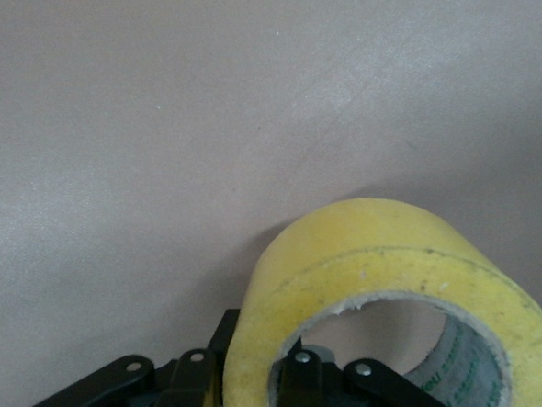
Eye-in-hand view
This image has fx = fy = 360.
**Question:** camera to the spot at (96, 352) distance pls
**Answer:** 18.6 cm.

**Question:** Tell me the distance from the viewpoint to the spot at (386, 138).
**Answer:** 19.0 cm.

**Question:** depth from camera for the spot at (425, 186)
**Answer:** 19.4 cm.

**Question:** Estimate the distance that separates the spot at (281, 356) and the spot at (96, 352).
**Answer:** 12.3 cm.

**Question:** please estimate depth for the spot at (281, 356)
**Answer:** 11.2 cm.

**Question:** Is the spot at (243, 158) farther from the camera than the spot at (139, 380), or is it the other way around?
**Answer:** The spot at (243, 158).

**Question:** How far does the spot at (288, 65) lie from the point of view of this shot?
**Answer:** 18.4 cm.

